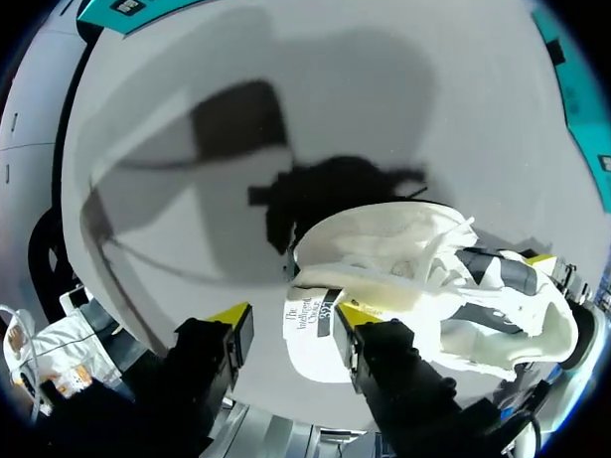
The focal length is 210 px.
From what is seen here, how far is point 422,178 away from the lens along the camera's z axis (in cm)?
14.9

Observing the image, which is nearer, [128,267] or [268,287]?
[268,287]

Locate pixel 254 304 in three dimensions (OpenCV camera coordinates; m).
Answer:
(-0.052, 0.078, 0.204)

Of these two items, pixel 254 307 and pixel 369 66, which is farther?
pixel 254 307

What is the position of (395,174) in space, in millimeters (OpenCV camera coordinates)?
(72, -43, 153)

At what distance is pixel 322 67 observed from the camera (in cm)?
14.0

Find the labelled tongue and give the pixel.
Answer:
[312, 334]

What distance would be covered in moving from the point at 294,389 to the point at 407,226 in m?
0.260

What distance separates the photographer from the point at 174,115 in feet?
0.562

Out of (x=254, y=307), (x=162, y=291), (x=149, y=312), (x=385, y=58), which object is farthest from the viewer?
(x=149, y=312)

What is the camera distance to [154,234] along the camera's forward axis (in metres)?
0.210

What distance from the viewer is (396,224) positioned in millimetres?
143

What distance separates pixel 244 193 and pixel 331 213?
7.7 centimetres

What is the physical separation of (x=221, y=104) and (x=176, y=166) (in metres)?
0.079

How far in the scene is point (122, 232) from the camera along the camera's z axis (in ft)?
0.738

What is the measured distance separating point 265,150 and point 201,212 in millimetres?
89

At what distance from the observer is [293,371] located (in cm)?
22.0

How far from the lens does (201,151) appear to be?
176 mm
